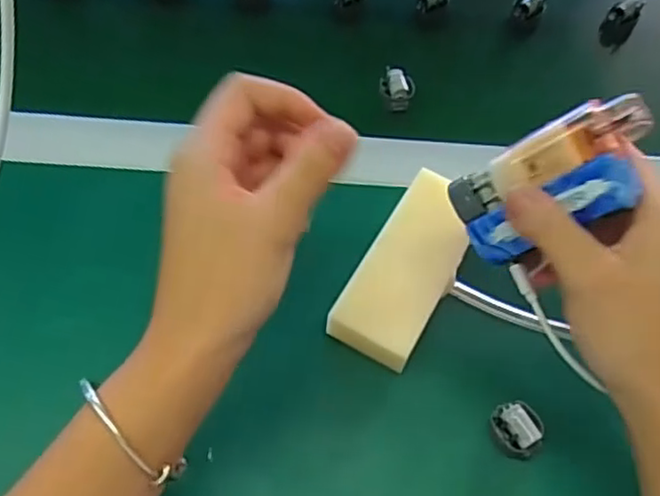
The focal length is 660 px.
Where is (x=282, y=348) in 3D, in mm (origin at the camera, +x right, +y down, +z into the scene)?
(-27, 58, 386)

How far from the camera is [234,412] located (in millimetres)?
364

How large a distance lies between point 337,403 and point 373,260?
83mm

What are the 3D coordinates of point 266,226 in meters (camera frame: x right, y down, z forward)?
(-0.024, -0.009, 0.257)

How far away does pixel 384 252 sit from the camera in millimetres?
388

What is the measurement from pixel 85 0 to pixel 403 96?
0.279 meters

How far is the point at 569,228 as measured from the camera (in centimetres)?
28.8

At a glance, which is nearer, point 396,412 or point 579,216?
point 579,216

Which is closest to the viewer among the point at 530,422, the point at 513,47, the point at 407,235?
the point at 530,422

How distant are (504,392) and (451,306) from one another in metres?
0.059

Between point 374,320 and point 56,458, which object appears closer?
point 56,458

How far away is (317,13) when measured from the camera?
55.5 cm

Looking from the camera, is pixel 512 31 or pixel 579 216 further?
pixel 512 31

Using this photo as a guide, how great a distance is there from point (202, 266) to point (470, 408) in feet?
0.605

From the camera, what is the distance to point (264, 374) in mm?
377

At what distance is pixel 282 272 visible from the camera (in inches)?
10.74

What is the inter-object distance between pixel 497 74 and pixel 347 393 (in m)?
0.304

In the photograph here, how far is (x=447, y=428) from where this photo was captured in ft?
1.190

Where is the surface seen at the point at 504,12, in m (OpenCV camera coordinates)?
(0.151, -0.203, 0.558)

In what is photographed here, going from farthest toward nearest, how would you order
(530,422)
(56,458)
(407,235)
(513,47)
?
(513,47) → (407,235) → (530,422) → (56,458)

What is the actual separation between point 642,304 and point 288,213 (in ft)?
0.505

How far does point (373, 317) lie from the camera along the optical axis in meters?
0.370

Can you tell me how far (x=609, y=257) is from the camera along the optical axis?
0.282m
